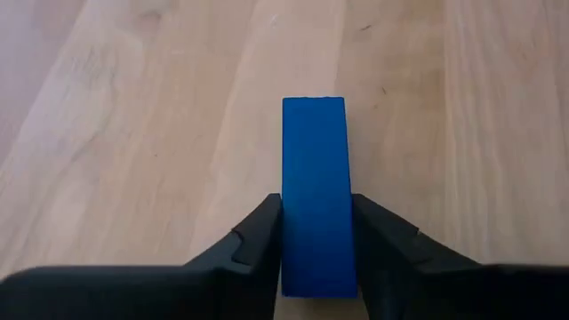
<question>i need the depth for the blue bar block at x=315, y=178
A) 9.9 cm
B) 5.4 cm</question>
<answer>A)</answer>
<question>How far apart are the point at x=342, y=245 and the blue bar block at x=315, y=178 in real space, point to point?</question>
<answer>2.4 cm</answer>
<question>how far away is the point at x=465, y=190 from the camera in this shot
A) 10.8 cm
B) 20.1 cm</question>
<answer>A)</answer>
<question>Does the point at x=518, y=50 appear deeper in the image than the point at x=500, y=272?
A) Yes
B) No</question>
<answer>A)</answer>
<question>If I'm looking through this camera, how far away is the point at x=533, y=96?
A) 21.2 cm
B) 37.9 cm
C) 67.7 cm
D) 11.9 cm</question>
<answer>D)</answer>
<question>closest to cam between the point at x=47, y=296 and the point at x=342, y=245?
A) the point at x=47, y=296
B) the point at x=342, y=245</question>
<answer>A)</answer>
<question>Give the depth of the point at x=237, y=19 relative to the camera.
A) 9.8 cm
B) 21.2 cm
C) 14.4 cm
D) 31.1 cm</question>
<answer>C)</answer>
